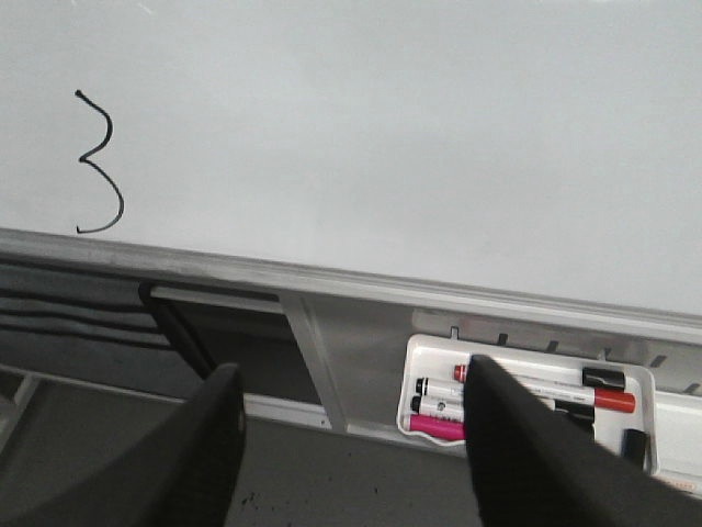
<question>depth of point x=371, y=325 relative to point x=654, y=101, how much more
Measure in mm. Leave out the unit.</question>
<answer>205</answer>
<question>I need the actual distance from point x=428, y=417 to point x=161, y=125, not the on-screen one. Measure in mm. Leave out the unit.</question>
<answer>301</answer>
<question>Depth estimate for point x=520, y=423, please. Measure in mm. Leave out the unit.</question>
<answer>86</answer>
